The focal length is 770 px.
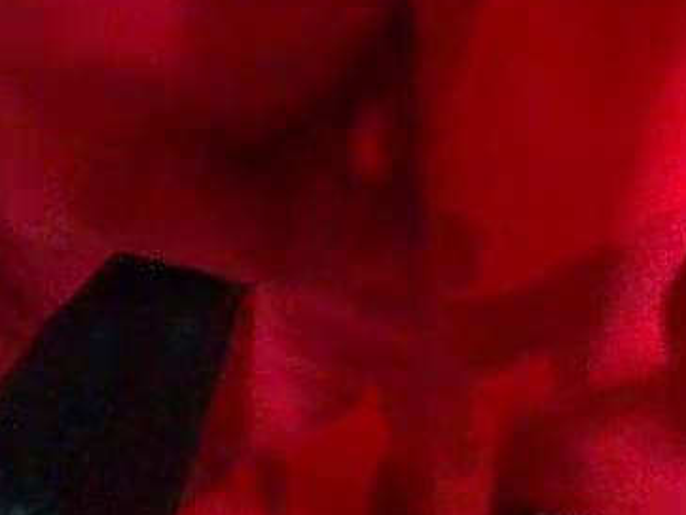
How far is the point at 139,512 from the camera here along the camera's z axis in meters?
0.074

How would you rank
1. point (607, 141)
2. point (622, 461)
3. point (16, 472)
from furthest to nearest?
1. point (622, 461)
2. point (607, 141)
3. point (16, 472)

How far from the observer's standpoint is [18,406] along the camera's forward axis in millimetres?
65

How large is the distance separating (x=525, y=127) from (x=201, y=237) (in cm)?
3.8

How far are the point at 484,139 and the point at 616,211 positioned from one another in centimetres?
2.1

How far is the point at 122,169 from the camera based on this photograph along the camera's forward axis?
82mm

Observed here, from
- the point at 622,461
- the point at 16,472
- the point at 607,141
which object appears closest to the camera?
the point at 16,472

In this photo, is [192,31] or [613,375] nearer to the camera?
[192,31]

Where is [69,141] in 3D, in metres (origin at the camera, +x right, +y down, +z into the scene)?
(-0.028, -0.012, 0.081)

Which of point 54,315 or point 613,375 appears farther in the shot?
point 613,375

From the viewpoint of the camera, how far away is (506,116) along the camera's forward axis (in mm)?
85

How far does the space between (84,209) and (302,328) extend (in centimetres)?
3.4

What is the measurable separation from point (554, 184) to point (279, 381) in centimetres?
5.1

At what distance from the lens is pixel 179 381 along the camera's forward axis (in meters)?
0.079

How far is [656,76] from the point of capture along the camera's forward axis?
0.083 m

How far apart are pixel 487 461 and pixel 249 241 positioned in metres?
0.062

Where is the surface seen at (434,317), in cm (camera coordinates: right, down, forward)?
(1.3, 0.8, 10.4)

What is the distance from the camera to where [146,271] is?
0.263 ft

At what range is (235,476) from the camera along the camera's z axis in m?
0.133

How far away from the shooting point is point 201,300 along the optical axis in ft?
0.268

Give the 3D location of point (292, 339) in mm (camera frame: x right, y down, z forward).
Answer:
(-7, 11, 108)

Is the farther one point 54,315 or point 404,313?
point 404,313

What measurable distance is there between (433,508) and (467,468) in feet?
0.042
